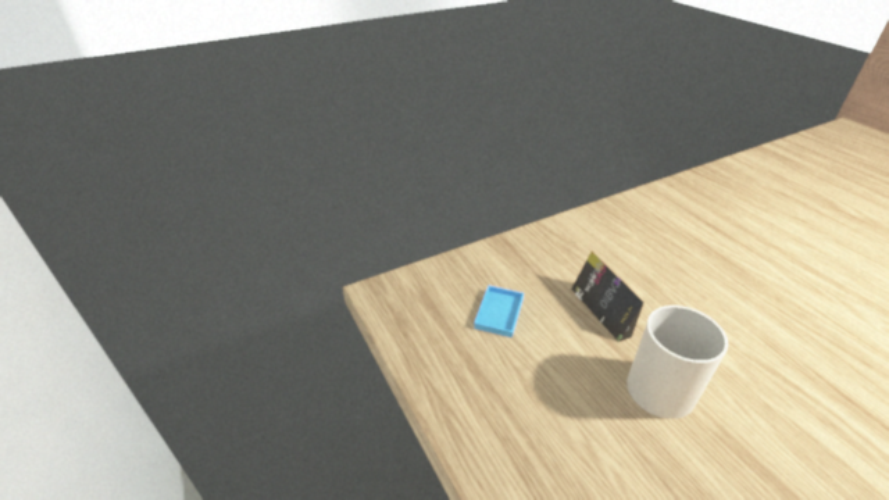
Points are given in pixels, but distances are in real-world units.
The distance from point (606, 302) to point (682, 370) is 0.143 metres.
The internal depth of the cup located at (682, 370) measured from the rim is 0.084 metres.
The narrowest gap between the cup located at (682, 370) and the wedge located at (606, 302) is 0.034 metres.
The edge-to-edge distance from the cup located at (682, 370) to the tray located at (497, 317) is 0.125 metres.
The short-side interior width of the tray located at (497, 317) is 0.041 metres.
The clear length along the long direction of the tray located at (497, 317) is 0.062 metres.
